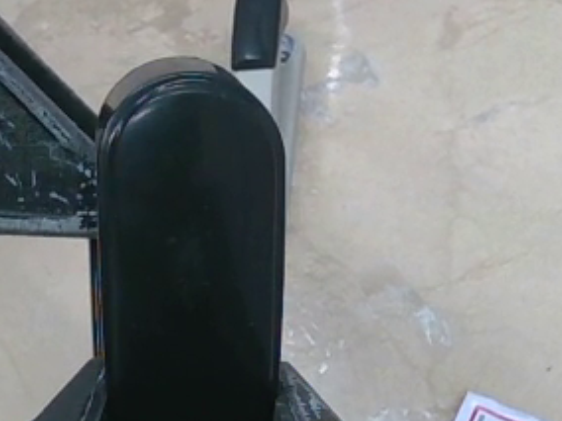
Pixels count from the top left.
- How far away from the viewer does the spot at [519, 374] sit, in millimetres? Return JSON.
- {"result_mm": 376}
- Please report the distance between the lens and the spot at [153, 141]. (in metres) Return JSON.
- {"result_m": 0.106}
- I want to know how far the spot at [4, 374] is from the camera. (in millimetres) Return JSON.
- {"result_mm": 415}
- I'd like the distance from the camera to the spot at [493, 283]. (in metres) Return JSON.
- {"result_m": 0.403}
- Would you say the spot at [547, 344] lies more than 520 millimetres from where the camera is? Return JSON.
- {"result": false}
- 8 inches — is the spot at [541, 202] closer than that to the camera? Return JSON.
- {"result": false}
